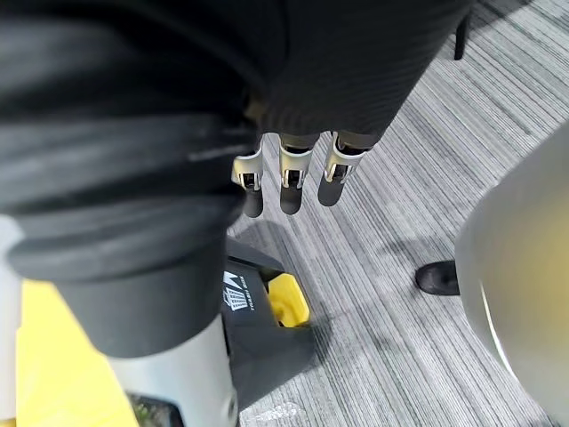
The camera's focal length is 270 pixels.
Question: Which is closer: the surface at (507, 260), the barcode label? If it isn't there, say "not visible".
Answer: not visible

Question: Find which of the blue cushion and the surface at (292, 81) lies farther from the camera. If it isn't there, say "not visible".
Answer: not visible

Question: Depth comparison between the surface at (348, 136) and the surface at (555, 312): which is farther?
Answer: the surface at (555, 312)

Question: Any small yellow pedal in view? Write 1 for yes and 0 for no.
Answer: 1

